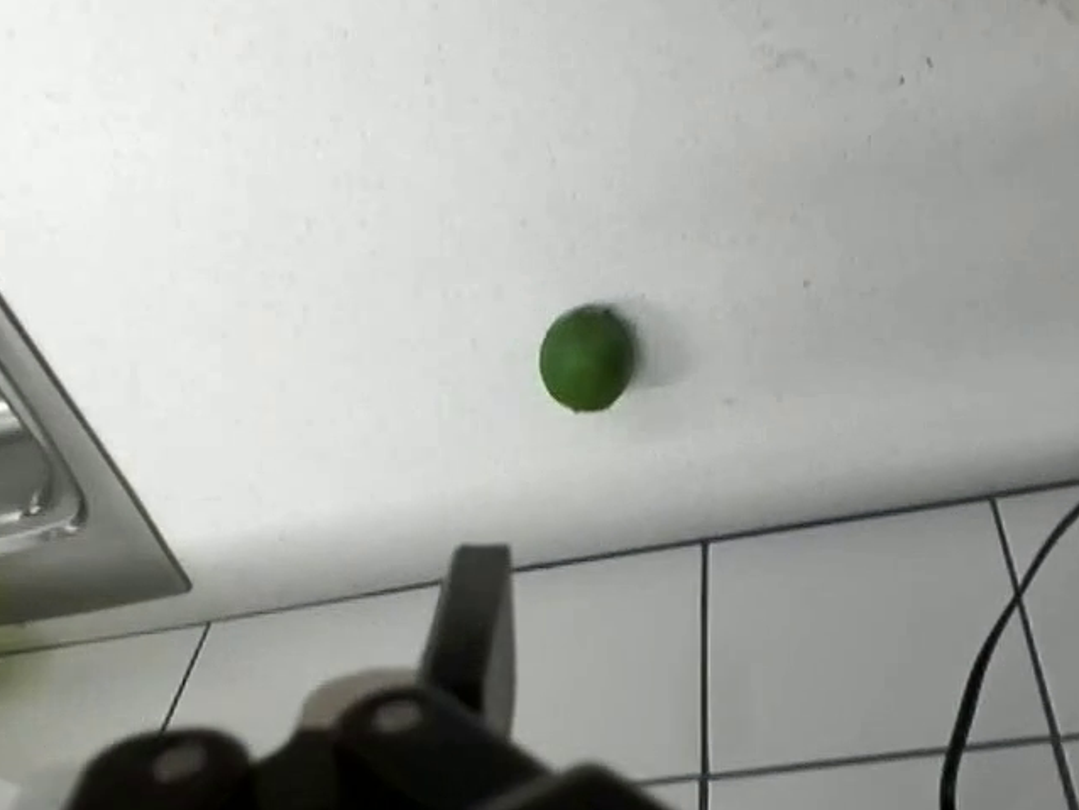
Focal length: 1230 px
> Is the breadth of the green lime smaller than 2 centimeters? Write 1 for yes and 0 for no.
0
